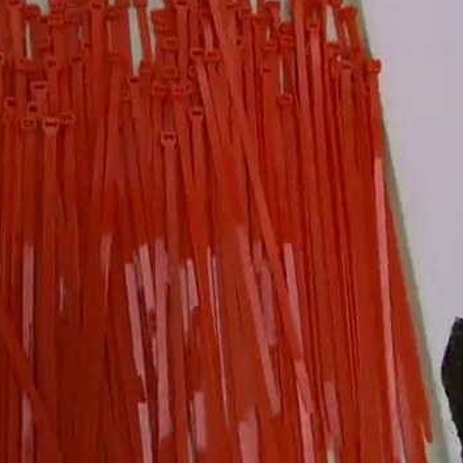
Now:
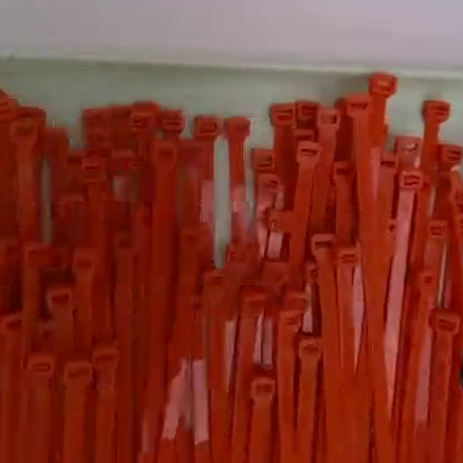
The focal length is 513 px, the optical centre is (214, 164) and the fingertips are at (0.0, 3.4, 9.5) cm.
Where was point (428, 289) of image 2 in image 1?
[267, 76]
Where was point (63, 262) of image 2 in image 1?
[40, 67]
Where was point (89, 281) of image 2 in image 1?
[56, 75]
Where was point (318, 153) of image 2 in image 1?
[187, 3]
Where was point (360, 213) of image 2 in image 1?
[217, 35]
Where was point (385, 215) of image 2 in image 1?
[233, 35]
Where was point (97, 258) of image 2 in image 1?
[60, 65]
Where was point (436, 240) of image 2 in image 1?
[271, 53]
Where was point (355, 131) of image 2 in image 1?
out of view
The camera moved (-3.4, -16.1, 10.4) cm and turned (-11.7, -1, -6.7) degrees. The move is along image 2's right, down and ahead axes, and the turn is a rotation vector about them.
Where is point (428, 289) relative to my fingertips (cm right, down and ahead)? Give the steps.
In image 1: (267, 76)
Lens distortion: small
With the camera's turn undone = (267, 76) rotated by (11.7, 1, 6.7) degrees = (296, -30)
Shift in y = -30 - 289 = -319 px
Pixels from centre = -30 - 164 = -194 px
Depth = (focal length * move down - pixels from centre * move ahead) / shift = (513 * (-16.1) - (-194) * 10.4) / (-319) = (-8259.3 - (-2017.6)) / (-319) = -6241.7 / (-319) = 19.6 cm
Right of the camera = (x - centre x) * depth / focal length = (428 - 214) * 19.6 / 513 = 8.2 cm
Down from the camera = (y - centre y) * depth / focal length = (289 - 164) * 19.6 / 513 = 4.8 cm
From the fingertips = (right, down, depth) - fingertips = (8.2, 4.8, 19.6) - (0.0, 3.4, 9.5) = (8.2, 1.4, 10.1) cm
Between the fingers? no
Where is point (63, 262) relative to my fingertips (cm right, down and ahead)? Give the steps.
In image 1: (40, 67)
Lens distortion: small
With the camera's turn undone = (40, 67) rotated by (11.7, 1, 6.7) degrees = (58, -67)
Shift in y = -67 - 262 = -329 px
Pixels from centre = -67 - 164 = -231 px
Depth = (focal length * move down - pixels from centre * move ahead) / shift = (513 * (-16.1) - (-231) * 10.4) / (-329) = (-8259.3 - (-2402.4)) / (-329) = -5856.9 / (-329) = 17.8 cm
Right of the camera = (x - centre x) * depth / focal length = (63 - 214) * 17.8 / 513 = -5.2 cm
Down from the camera = (y - centre y) * depth / focal length = (262 - 164) * 17.8 / 513 = 3.4 cm
From the fingertips = (right, down, depth) - fingertips = (-5.2, 3.4, 17.8) - (0.0, 3.4, 9.5) = (-5.2, 0.0, 8.3) cm
Between the fingers? no
